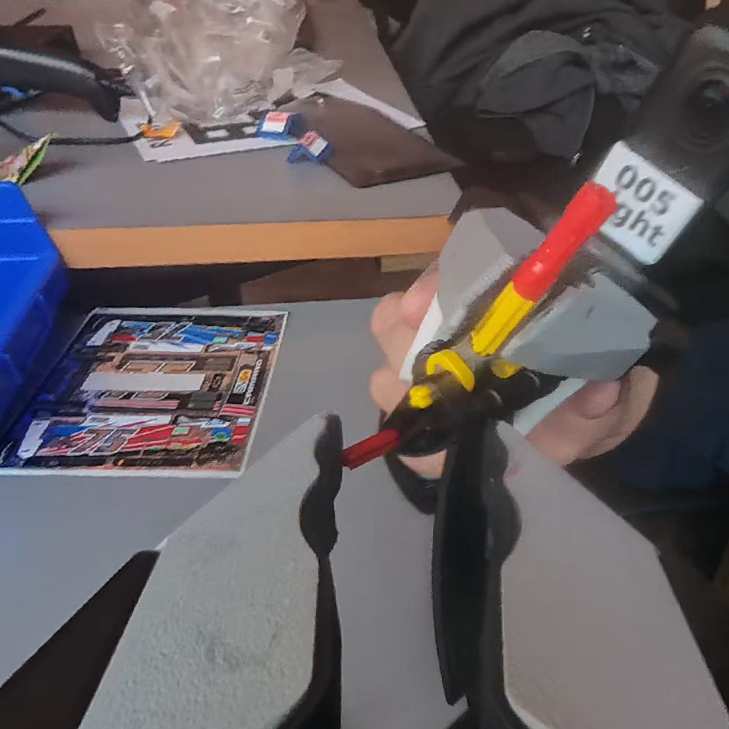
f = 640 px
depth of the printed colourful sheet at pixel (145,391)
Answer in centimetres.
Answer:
46.5
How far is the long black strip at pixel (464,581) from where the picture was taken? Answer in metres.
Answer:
0.142
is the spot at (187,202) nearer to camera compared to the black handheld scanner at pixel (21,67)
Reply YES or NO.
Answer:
YES
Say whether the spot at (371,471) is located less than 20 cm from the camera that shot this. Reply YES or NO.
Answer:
NO
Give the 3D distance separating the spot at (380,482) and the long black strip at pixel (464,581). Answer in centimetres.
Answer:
23.7
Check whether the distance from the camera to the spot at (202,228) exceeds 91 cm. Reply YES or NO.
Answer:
NO
